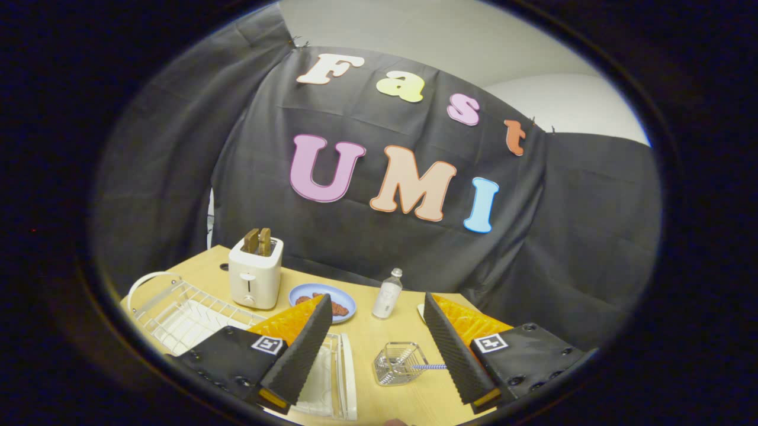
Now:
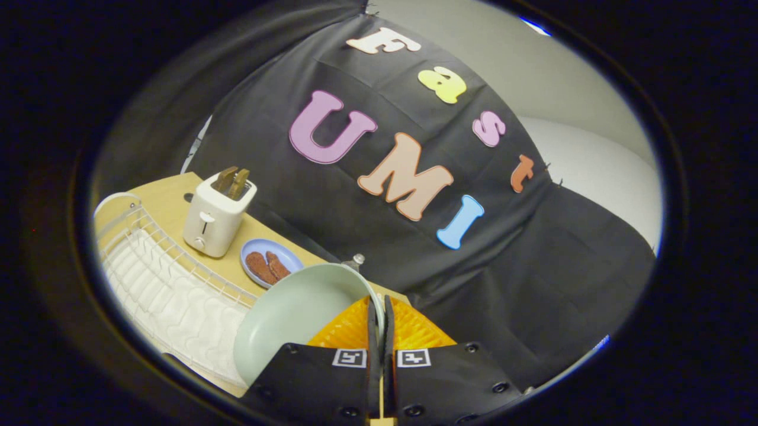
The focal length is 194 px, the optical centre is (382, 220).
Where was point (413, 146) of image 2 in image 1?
[405, 153]
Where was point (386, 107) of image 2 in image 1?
[364, 128]
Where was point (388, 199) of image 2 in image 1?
[405, 210]
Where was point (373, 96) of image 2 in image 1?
[348, 122]
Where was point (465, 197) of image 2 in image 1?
[475, 180]
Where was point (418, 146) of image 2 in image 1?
[410, 151]
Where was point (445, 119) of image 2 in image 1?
[421, 118]
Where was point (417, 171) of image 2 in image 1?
[419, 175]
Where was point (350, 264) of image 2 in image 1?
[391, 280]
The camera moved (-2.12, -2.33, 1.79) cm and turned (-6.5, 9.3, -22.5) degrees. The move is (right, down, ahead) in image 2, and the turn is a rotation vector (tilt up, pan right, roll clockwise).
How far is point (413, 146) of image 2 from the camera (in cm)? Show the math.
Match in image 1: (405, 153)
Lens distortion: too large to triangulate
Estimated depth ≈ 75.7 cm
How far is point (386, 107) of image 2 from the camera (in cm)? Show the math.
Match in image 1: (364, 128)
Lens distortion: too large to triangulate
Estimated depth ≈ 68.0 cm
